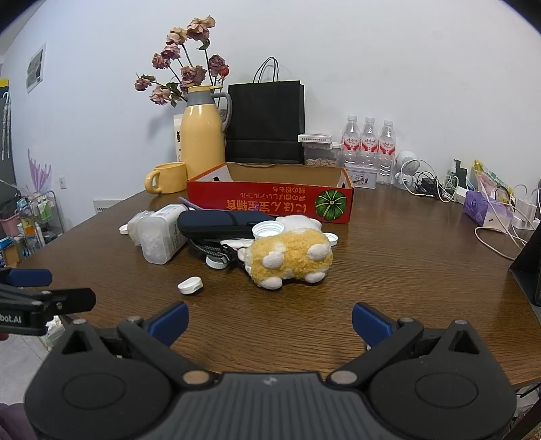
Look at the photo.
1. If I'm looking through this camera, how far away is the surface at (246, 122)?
30.0 in
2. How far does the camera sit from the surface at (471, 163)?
26.8 in
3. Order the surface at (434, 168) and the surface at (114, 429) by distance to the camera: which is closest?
the surface at (114, 429)
